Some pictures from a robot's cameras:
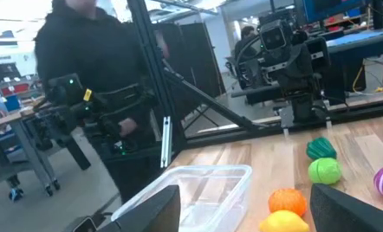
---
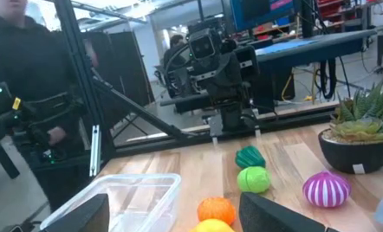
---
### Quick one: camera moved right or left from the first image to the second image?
right

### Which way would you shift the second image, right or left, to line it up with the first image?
right

